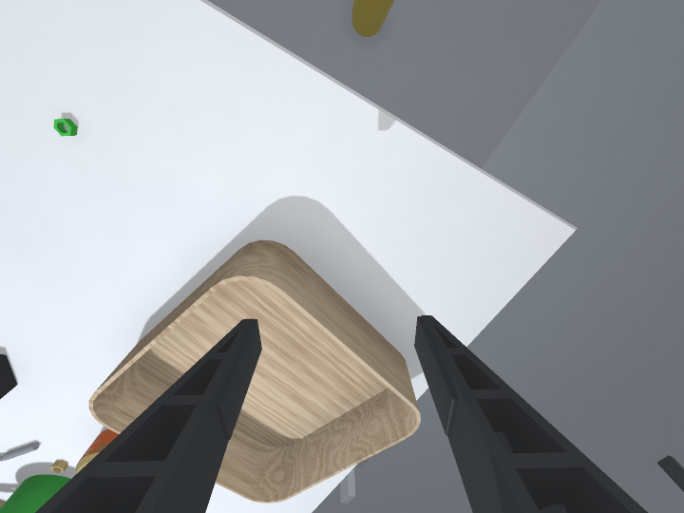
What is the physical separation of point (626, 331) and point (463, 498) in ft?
4.938

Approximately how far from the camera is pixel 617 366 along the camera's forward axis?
55.70 inches

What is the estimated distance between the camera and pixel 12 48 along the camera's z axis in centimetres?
16.4

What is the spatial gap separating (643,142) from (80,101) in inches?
56.42

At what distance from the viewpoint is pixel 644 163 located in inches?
39.05

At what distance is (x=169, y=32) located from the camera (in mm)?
162

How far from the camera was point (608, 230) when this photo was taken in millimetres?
1099

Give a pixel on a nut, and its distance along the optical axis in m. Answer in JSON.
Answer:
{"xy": [62, 128], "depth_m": 0.181}

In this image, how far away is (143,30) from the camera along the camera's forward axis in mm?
161

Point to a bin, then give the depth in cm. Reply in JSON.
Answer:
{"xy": [294, 380], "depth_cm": 27.9}

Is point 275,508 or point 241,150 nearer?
point 241,150

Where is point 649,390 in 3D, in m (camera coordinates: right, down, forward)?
(1.594, 0.697, 1.496)

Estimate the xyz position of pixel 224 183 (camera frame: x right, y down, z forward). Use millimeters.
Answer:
(-81, -50, 199)

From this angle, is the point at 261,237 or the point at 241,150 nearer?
the point at 241,150

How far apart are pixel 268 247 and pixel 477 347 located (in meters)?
1.400

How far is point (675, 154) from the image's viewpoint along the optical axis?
98.0 centimetres

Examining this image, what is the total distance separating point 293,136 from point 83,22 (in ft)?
0.413

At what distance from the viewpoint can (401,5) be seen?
0.796 meters

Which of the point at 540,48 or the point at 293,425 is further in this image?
the point at 540,48
